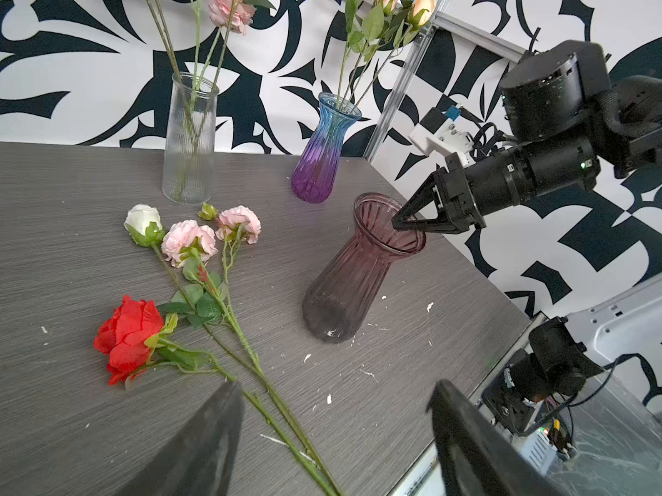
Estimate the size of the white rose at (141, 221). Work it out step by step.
Real size ≈ 6.3 cm
Edges: (136, 205), (150, 244)
Apparent size = √((150 - 136)² + (244 - 205)²) = 41 px
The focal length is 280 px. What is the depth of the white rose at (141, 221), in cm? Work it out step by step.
Depth = focal length · real size / apparent size = 280 · 6.3 / 41 = 43.0 cm
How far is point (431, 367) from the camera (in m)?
0.488
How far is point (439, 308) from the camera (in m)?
0.606
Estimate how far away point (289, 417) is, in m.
0.349
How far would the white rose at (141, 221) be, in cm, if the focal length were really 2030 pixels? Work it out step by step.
Depth = focal length · real size / apparent size = 2030 · 6.3 / 41 = 311.9 cm
